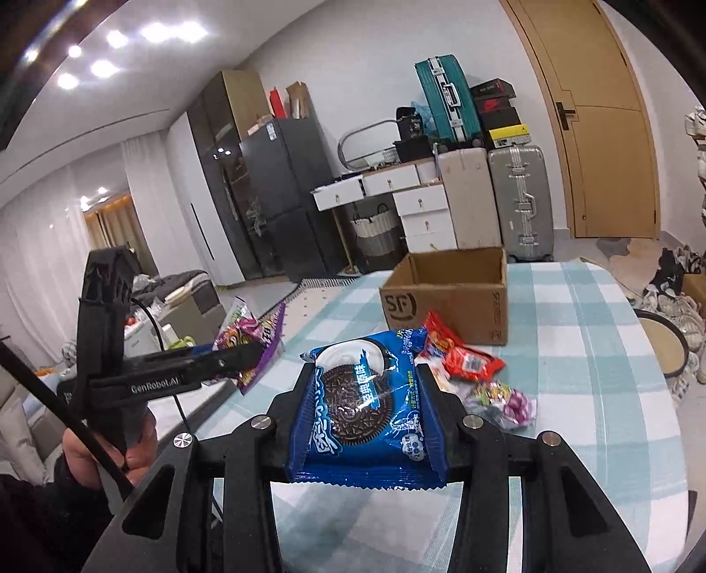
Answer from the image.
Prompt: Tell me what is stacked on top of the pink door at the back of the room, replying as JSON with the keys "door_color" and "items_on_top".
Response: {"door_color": "light brown, not pink", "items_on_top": []}

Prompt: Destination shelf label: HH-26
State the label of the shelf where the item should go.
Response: Shelf HH-26

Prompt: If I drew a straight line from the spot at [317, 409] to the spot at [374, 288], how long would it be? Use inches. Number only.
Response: 27.5

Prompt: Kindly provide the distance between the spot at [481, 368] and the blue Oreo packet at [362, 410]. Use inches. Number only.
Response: 12.1

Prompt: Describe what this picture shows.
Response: A gripper holds a blue cookie packet over a checkered tablecloth with snack packages and a cardboard box, while a hand holds a second gripper at the left and suitcases, a desk and a refrigerator stand in the room behind.

